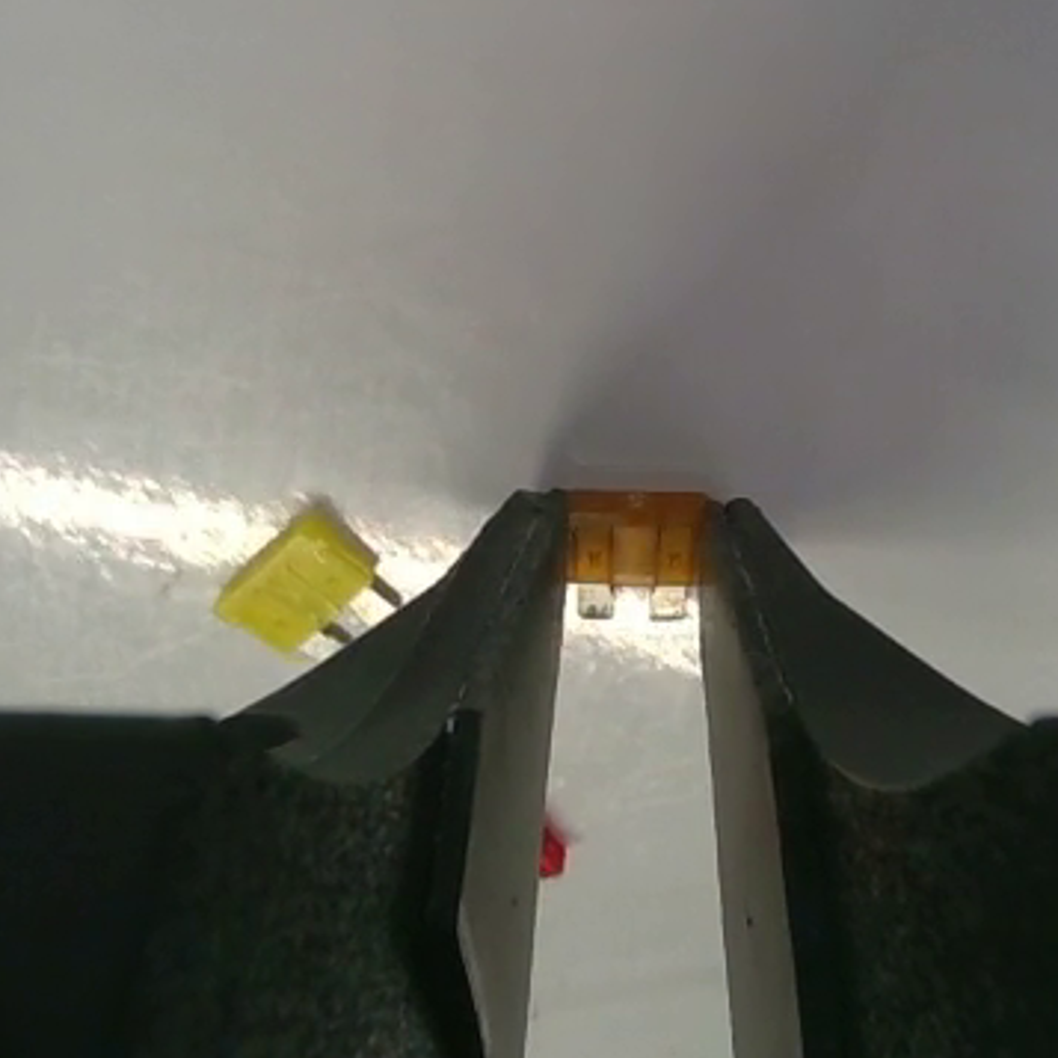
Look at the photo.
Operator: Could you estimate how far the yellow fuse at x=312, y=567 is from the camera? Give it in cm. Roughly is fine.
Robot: About 15 centimeters
